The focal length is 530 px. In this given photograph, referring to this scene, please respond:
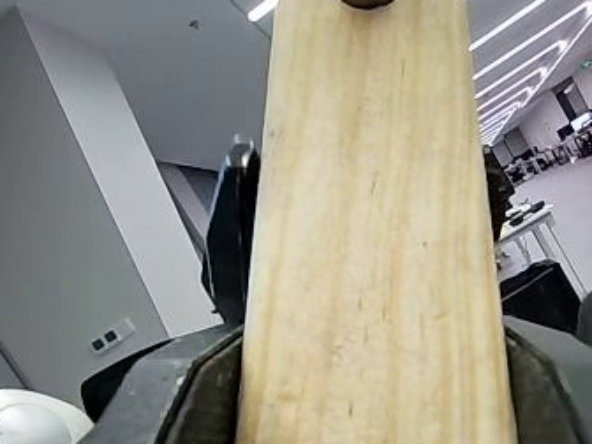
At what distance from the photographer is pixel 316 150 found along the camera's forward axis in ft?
0.341

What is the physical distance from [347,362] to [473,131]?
0.050 meters

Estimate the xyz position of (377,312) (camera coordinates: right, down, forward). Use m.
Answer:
(0.013, 0.014, 0.084)

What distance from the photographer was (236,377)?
0.084 metres

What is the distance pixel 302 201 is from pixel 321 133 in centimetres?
1.5

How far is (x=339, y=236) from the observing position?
9.3cm

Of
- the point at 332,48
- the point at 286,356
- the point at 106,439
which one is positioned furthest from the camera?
the point at 332,48

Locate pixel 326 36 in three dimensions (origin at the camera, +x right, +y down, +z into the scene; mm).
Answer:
(7, -38, 117)

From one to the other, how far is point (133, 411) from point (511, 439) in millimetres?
51

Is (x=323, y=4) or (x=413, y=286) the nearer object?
(x=413, y=286)

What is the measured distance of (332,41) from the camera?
0.116 metres

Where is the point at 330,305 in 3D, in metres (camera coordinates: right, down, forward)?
(0.006, 0.014, 0.087)

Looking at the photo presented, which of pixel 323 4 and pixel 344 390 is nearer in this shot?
pixel 344 390

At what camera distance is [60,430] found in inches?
11.06

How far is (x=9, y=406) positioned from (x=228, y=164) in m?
0.218

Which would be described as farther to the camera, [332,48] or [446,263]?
[332,48]

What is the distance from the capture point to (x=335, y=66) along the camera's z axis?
0.113m

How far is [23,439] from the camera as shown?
0.869 ft

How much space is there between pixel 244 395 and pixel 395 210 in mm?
40

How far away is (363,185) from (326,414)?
0.137 ft

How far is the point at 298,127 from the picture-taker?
0.352ft

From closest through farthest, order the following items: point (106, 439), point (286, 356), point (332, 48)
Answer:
point (106, 439), point (286, 356), point (332, 48)

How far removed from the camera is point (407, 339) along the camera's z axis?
80mm
